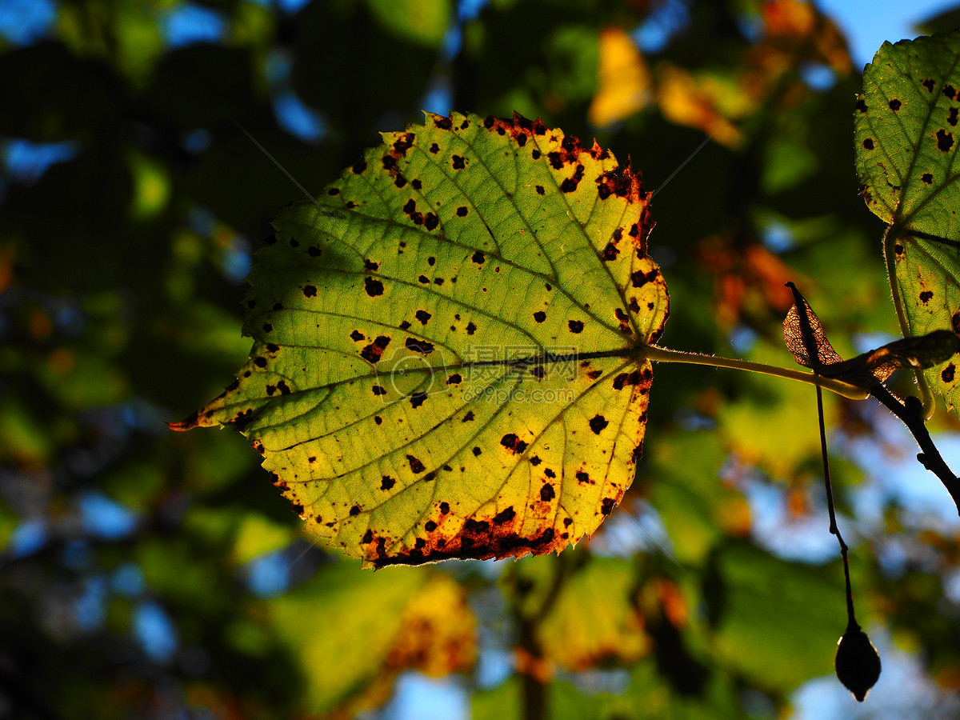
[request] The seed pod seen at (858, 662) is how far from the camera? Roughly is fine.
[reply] I'd say 0.11m.
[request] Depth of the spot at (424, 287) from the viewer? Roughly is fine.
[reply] 0.12m from the camera.
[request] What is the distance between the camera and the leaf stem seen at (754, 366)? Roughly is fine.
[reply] Roughly 0.11m.
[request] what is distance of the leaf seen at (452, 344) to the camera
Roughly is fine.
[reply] Somewhere near 0.12m.
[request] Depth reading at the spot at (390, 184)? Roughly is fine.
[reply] That's 0.12m.
